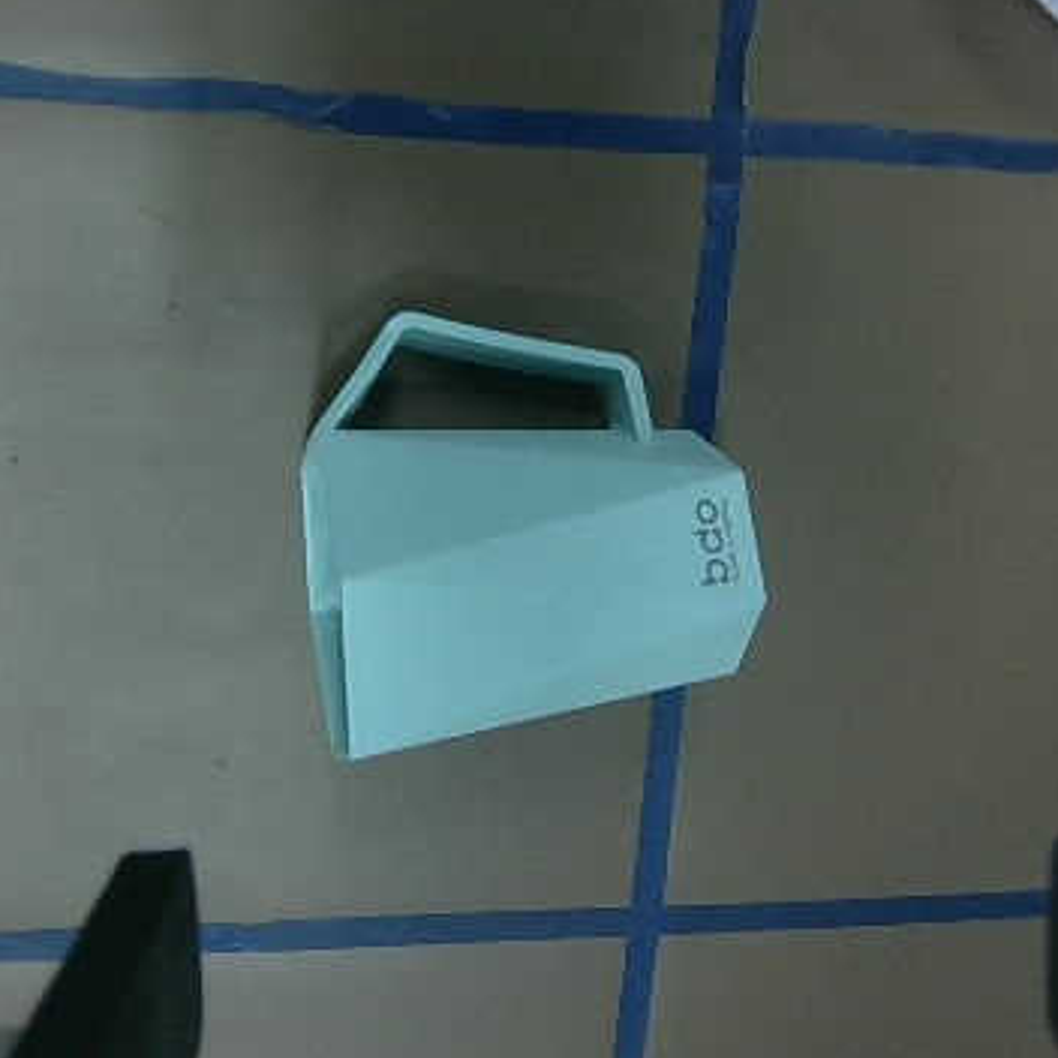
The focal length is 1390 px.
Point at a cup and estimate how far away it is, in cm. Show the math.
Pixel: (512, 623)
Opposite edges: (486, 329), (556, 713)
Apparent span = √((556 − 486)² + (713 − 329)²) = 390 px
Actual span ≈ 9.7 cm
Depth = focal length × actual span ÷ apparent span = 1390 × 9.7 ÷ 390 = 34.6 cm
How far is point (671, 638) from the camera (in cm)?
33.3
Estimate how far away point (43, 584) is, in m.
0.36
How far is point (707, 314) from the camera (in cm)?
38.9
